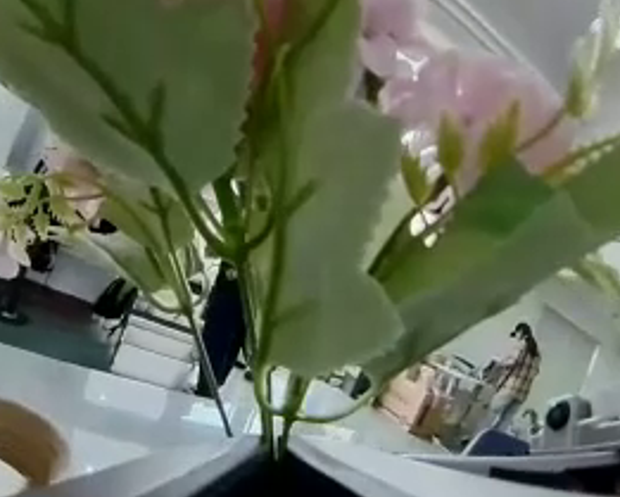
how far away is the surface at (462, 20) from the camera in this shot
4.05m
How far does the camera sit from the surface at (535, 43)?
4.39m
Along the viewing direction, how far away is the surface at (10, 479)?
0.21m
Let me know the depth of the surface at (207, 8).
0.06m
camera to the surface at (10, 305) longer than camera to the surface at (481, 13)? (Y/N)
N
how far away is the surface at (511, 55) from the camera in this shot
4.24m
How far is the surface at (207, 8) to the surface at (10, 305)?
3.01m
